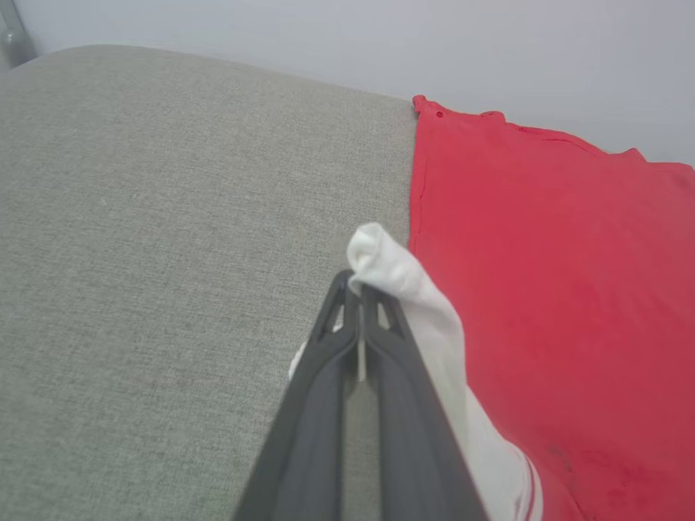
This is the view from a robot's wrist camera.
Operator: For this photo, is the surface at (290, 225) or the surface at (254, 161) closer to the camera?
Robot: The surface at (290, 225).
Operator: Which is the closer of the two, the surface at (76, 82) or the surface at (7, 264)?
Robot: The nearer one is the surface at (7, 264).
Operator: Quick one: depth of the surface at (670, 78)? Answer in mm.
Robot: Roughly 507 mm.
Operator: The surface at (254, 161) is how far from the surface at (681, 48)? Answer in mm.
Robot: Approximately 623 mm.
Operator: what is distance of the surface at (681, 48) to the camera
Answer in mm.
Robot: It's 478 mm away.
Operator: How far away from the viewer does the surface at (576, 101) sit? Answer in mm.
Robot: About 557 mm from the camera.
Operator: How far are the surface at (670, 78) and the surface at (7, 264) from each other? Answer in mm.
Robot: Just about 780 mm.
